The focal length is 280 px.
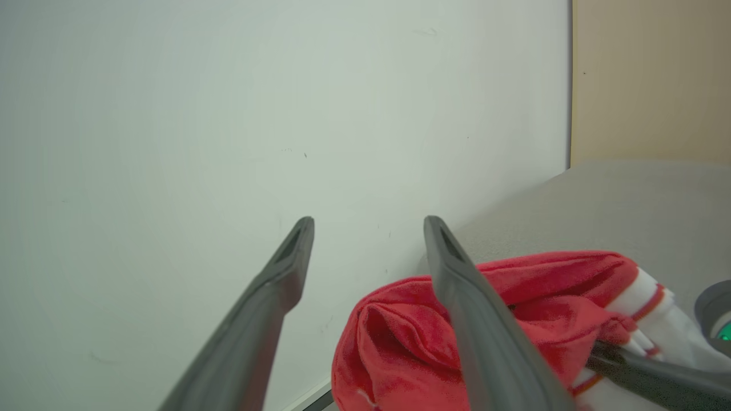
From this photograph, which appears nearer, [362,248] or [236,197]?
[236,197]

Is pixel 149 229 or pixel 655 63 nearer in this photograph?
pixel 149 229

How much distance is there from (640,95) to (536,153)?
13.21 inches

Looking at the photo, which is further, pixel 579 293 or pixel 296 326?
pixel 296 326

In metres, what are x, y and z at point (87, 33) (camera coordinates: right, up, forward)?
(-0.371, 0.248, 0.337)

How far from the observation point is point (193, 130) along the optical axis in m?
0.43

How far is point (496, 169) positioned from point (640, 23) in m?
0.58

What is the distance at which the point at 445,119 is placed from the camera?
2.582 ft

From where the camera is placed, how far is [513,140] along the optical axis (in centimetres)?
99.2

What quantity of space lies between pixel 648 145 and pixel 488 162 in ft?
1.63

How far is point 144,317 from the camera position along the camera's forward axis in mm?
413

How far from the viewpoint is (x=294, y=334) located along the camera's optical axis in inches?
22.83

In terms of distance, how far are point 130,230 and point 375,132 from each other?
0.50 metres

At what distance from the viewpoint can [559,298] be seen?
0.14 meters

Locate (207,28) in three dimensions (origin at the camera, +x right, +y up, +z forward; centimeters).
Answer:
(-25.3, 30.3, 42.1)

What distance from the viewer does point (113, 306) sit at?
1.274ft

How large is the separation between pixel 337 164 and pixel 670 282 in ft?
2.00

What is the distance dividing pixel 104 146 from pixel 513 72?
43.01 inches

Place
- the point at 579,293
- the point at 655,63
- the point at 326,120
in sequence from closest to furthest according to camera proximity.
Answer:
the point at 579,293 → the point at 326,120 → the point at 655,63

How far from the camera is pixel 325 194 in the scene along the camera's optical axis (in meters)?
0.59

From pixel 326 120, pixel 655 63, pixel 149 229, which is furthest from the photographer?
pixel 655 63

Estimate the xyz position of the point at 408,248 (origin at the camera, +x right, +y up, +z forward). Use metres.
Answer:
(0.115, -0.078, 0.764)

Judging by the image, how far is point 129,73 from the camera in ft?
1.22
